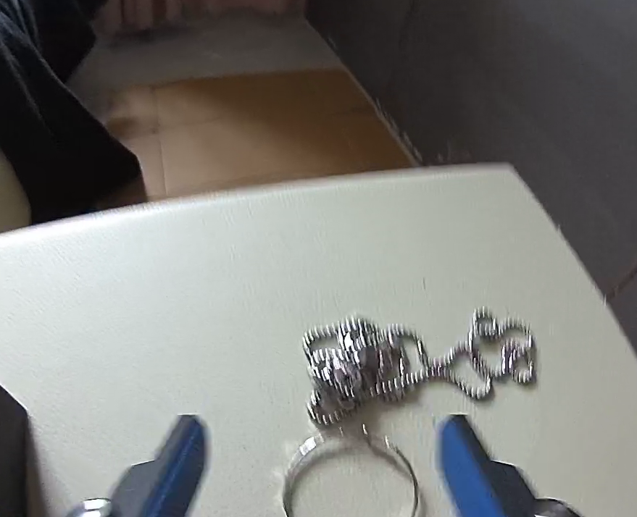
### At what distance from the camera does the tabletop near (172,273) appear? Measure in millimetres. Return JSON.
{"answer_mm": 193}

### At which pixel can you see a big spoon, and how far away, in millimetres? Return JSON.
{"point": null, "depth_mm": null}

